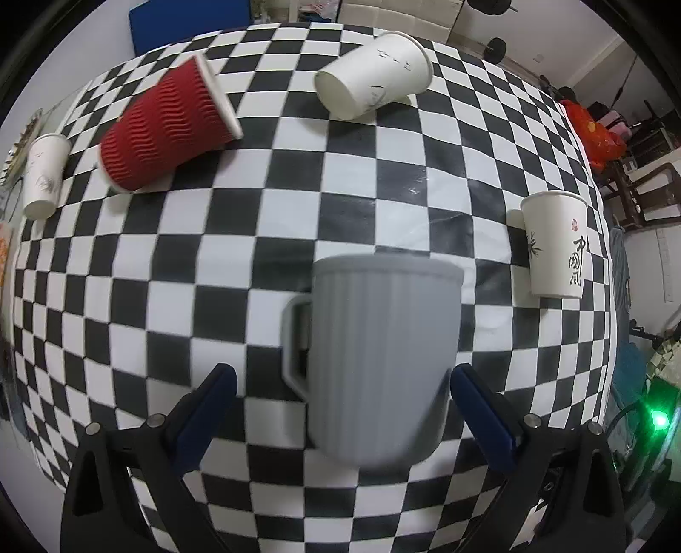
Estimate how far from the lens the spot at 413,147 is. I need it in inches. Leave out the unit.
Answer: 8.0
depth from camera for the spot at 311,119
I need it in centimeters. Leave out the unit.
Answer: 19.5
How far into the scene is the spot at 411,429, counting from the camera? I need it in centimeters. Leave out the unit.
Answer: 10.9
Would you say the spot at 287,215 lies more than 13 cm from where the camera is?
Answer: yep
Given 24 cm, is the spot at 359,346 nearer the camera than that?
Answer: yep
